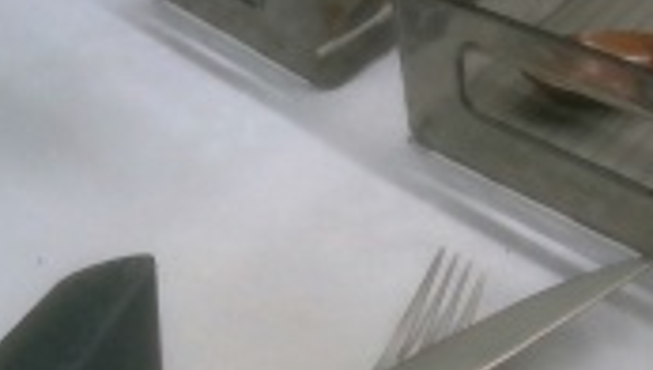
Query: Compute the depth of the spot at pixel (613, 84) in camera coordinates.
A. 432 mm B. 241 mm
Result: B
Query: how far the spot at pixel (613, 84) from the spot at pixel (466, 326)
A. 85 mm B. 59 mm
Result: A
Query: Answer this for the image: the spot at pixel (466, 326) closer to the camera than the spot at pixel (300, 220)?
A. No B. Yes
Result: B
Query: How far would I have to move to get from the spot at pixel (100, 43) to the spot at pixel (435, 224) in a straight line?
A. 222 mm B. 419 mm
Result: A
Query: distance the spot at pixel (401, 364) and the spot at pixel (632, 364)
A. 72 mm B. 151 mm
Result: A
